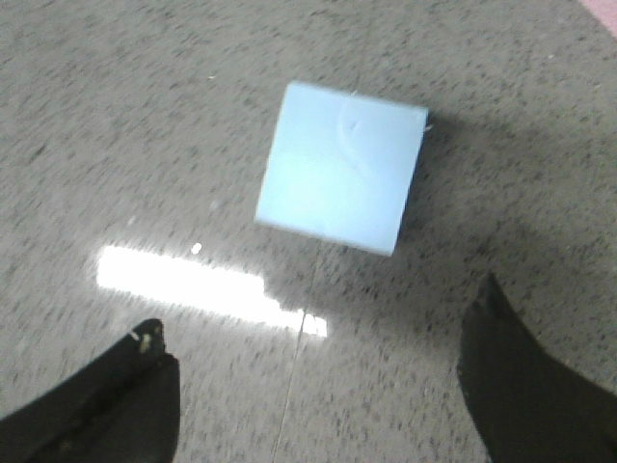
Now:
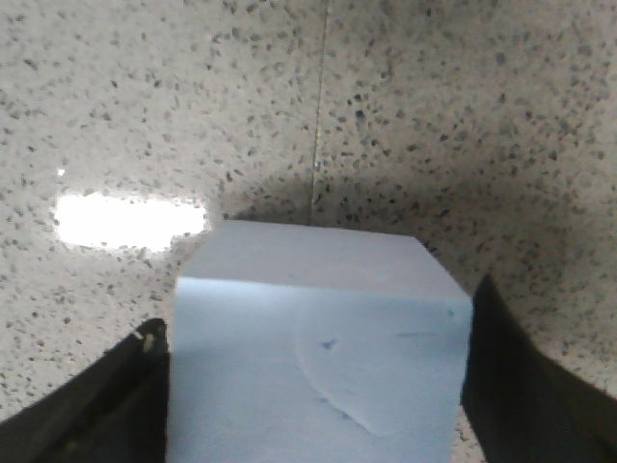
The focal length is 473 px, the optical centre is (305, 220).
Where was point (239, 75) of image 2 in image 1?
[320, 37]
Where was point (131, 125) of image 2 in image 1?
[256, 57]
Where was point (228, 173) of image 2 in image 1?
hidden
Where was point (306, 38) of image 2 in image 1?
[360, 21]
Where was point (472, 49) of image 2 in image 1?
[452, 38]
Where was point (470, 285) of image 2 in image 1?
[440, 175]
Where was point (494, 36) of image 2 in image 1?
[464, 32]
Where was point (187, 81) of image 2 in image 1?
[291, 37]
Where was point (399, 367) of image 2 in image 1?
[386, 141]
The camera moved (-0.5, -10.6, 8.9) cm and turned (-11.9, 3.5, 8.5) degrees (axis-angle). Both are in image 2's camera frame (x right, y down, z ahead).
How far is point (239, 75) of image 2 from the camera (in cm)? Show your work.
Same point in image 1: (320, 37)
Lens distortion: small
Corrected for the turn = (320, 37) rotated by (11.9, -3.5, -8.5) degrees = (253, -86)
Parallax in y = -86 − 75 = -161 px
Pixels from centre = -86 − 220 = -306 px
Depth = (focal length × move down − pixels from centre × move ahead) / parallax = (473 × (-10.6) − (-306) × 8.9) / (-161) = (-5013.8 − (-2723.4)) / (-161) = -2290.4 / (-161) = 14.2 cm
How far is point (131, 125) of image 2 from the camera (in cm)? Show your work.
Same point in image 1: (256, 57)
Lens distortion: small
Corrected for the turn = (256, 57) rotated by (11.9, -3.5, -8.5) degrees = (186, -53)
Parallax in y = -53 − 125 = -178 px
Pixels from centre = -53 − 220 = -273 px
Depth = (focal length × move down − pixels from centre × move ahead) / parallax = (473 × (-10.6) − (-273) × 8.9) / (-178) = (-5013.8 − (-2429.7)) / (-178) = -2584.1 / (-178) = 14.5 cm
